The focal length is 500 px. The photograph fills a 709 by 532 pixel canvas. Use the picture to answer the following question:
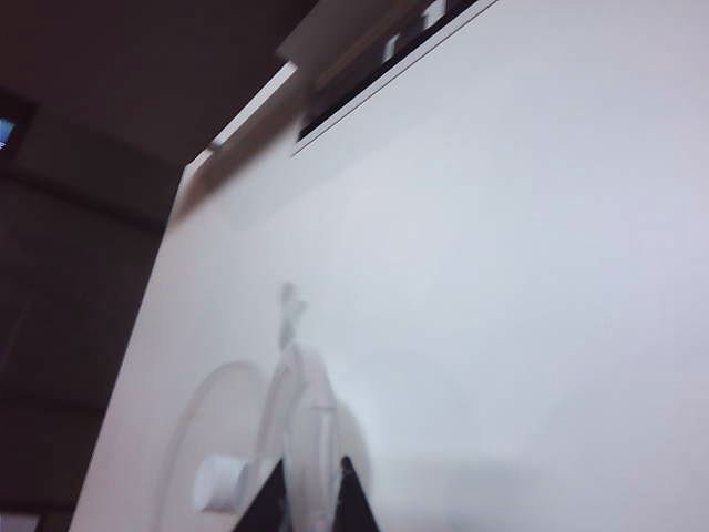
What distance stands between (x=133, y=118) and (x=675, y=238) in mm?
762

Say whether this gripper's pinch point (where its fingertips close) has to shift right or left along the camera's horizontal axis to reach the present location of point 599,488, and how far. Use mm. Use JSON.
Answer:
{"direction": "right", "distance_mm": 101}

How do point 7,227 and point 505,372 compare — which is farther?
point 7,227

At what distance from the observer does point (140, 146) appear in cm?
84.1

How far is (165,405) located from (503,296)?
1.770 ft

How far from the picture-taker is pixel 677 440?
7.06 inches

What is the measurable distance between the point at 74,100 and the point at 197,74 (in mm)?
203

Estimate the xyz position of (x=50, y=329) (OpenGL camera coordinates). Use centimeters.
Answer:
(-127.2, -26.8, -207.4)

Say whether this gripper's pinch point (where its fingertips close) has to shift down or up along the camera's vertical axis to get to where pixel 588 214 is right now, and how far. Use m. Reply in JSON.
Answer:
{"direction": "up", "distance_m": 0.061}

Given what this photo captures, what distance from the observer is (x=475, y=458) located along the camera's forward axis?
24.8 centimetres

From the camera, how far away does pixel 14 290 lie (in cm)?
201.9

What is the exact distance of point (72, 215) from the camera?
2192 millimetres

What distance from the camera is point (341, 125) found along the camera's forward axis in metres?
0.51

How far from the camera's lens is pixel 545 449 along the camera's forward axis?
22.1cm

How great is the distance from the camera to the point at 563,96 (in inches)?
11.12

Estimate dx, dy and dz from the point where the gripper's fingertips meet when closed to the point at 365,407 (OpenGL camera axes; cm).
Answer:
(1.2, -5.6, -23.3)

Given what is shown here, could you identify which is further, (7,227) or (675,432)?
(7,227)

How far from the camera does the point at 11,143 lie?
210.8 cm

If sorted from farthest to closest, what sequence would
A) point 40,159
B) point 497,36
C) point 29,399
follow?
point 40,159
point 29,399
point 497,36

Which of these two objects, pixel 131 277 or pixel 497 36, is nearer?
pixel 497 36

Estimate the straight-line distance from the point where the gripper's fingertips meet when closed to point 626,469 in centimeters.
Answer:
14.9

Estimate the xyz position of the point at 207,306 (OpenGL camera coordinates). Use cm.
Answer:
(-20.1, -5.5, -66.2)

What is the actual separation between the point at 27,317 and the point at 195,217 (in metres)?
1.59

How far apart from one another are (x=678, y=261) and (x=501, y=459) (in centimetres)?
11.6

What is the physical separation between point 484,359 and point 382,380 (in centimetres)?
8.3

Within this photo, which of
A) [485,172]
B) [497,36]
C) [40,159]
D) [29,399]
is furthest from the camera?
[40,159]

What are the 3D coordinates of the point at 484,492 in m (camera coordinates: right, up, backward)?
(0.058, -0.107, -0.238)
